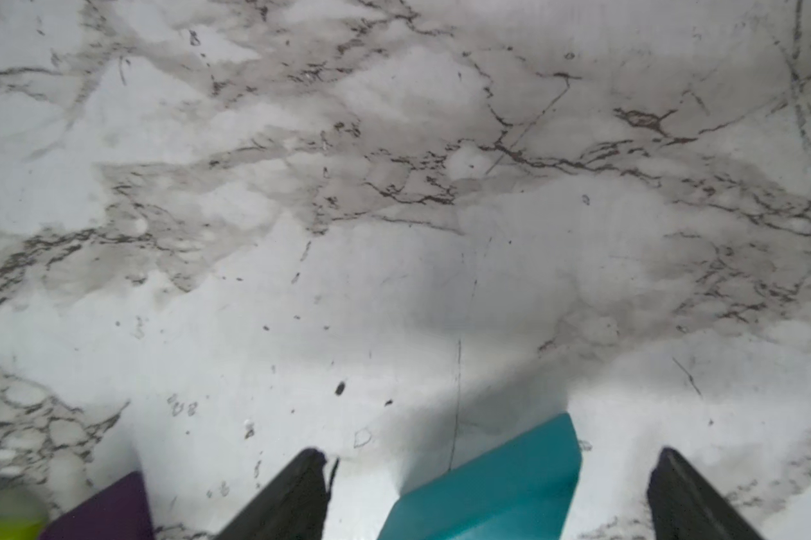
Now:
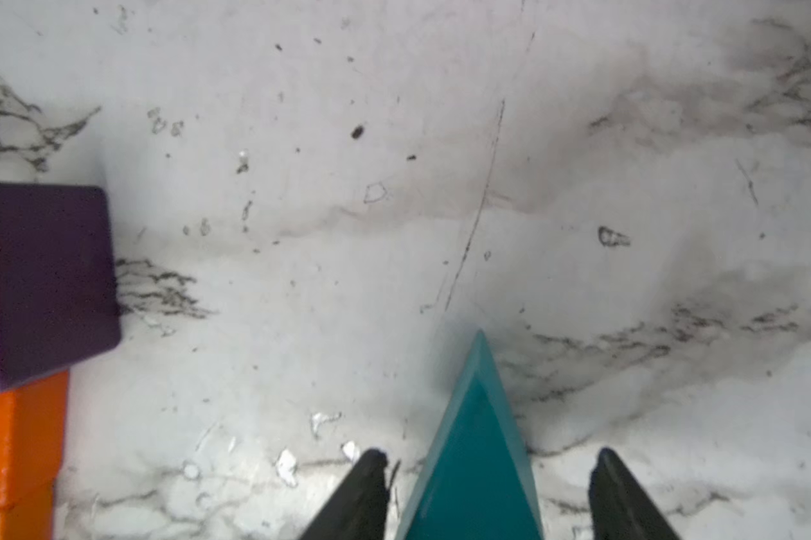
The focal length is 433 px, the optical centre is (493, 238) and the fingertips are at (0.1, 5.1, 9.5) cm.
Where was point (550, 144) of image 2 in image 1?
[506, 371]
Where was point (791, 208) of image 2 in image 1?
[732, 393]
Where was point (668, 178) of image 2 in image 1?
[615, 384]
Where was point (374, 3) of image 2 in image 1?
[339, 278]
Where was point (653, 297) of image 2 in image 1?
[621, 493]
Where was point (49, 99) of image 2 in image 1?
[88, 401]
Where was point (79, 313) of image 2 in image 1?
out of view
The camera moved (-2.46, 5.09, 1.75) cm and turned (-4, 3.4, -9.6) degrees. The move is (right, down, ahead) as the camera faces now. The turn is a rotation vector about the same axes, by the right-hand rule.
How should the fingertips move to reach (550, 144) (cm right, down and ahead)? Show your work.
Same point in image 1: (506, 371)
Lens distortion: small, but non-square pixels can throw off triangulation
Depth: about 11.5 cm
Right of the camera: about 1.5 cm
Down from the camera: about -2.3 cm
Offset = (right, down, depth) - fingertips = (1.5, -2.3, 11.5) - (0.1, 5.1, 9.5) = (1.4, -7.4, 2.0) cm
Between the fingers? no
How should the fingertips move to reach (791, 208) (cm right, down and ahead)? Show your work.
Same point in image 1: (732, 393)
Lens distortion: small
Corrected for the turn = (732, 393) rotated by (4, -3.4, 9.6) degrees = (669, 389)
Shift in y = 389 - 208 = 181 px
Pixels from centre = 389 - 238 = 151 px
Depth = (focal length * move down - pixels from centre * move ahead) / shift = (433 * 5.09 - 151 * 1.75) / 181 = (2203.97 - 264.25) / 181 = 1939.72 / 181 = 10.7 cm
Right of the camera = (x - centre x) * depth / focal length = (791 - 493) * 10.7 / 433 = 7.4 cm
Down from the camera = (y - centre y) * depth / focal length = (208 - 238) * 10.7 / 433 = -0.7 cm
Offset = (right, down, depth) - fingertips = (7.4, -0.7, 10.7) - (0.1, 5.1, 9.5) = (7.3, -5.8, 1.2) cm
Between the fingers? no
